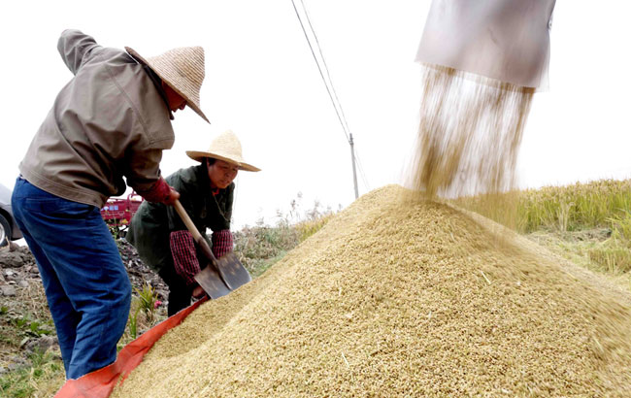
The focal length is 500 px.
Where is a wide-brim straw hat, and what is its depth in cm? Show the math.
Location: (180, 72)
Endpoints: (125, 47), (209, 121)
Size in the image = sqrt((209 - 125)**2 + (121 - 47)**2) = 112 px
Physical size ~ 44.2 cm
Depth = focal length * physical size / size in the image = 500 * 44.2 / 112 = 197.3 cm
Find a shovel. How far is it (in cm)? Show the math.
Location: (217, 268)
Endpoints: (175, 202), (232, 289)
Size in the image = sqrt((232 - 175)**2 + (289 - 202)**2) = 104 px
Physical size ~ 55.1 cm
Depth = focal length * physical size / size in the image = 500 * 55.1 / 104 = 264.9 cm
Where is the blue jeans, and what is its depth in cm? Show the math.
Location: (76, 275)
Endpoints: (21, 178), (107, 364)
Size in the image = sqrt((107 - 21)**2 + (364 - 178)**2) = 205 px
Physical size ~ 74.0 cm
Depth = focal length * physical size / size in the image = 500 * 74.0 / 205 = 180.5 cm
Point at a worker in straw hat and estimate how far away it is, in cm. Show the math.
Location: (93, 173)
Endpoints: (67, 377), (128, 48)
Size in the image = sqrt((128 - 67)**2 + (377 - 48)**2) = 335 px
Physical size ~ 121.9 cm
Depth = focal length * physical size / size in the image = 500 * 121.9 / 335 = 181.9 cm
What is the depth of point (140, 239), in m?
2.647
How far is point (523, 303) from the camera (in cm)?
152.1
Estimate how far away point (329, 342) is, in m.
1.429
